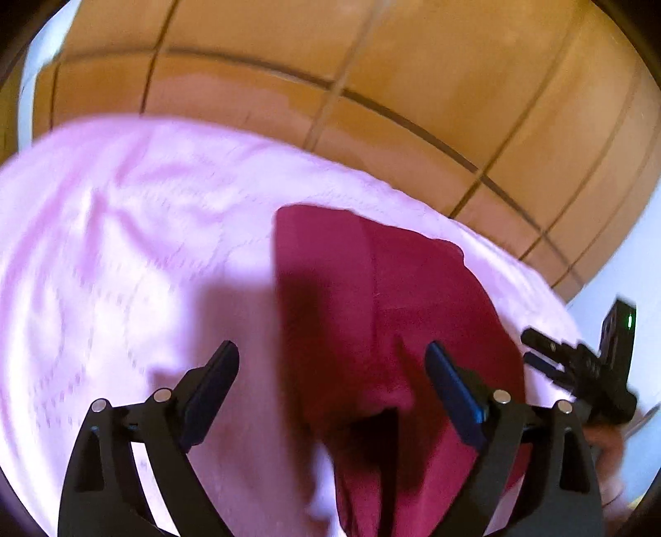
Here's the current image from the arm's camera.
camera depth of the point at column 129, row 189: 19cm
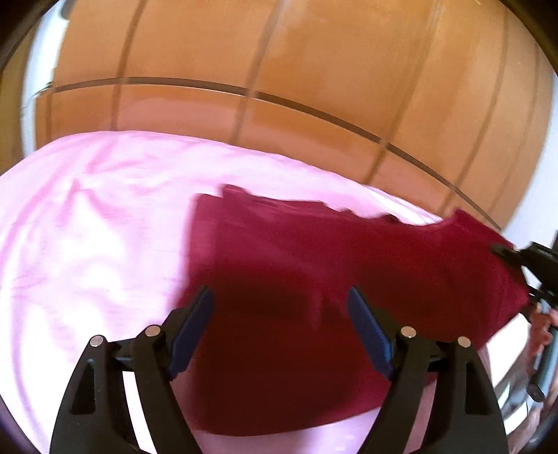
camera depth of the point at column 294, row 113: 49cm
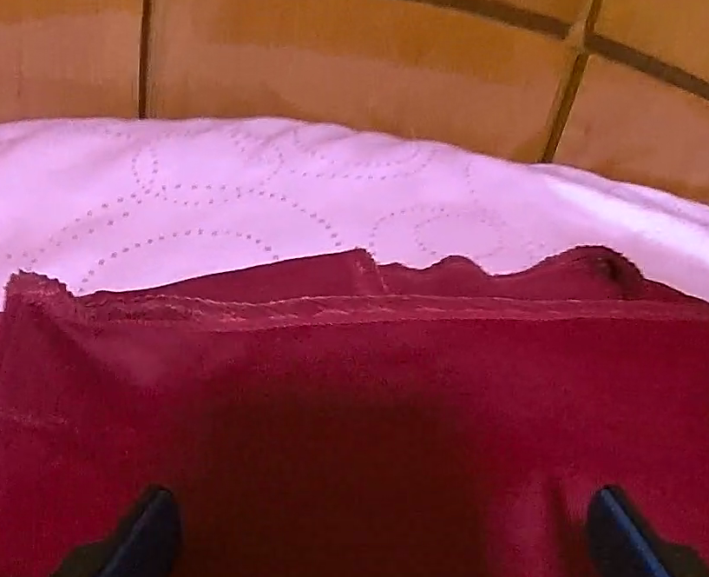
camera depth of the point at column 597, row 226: 39cm
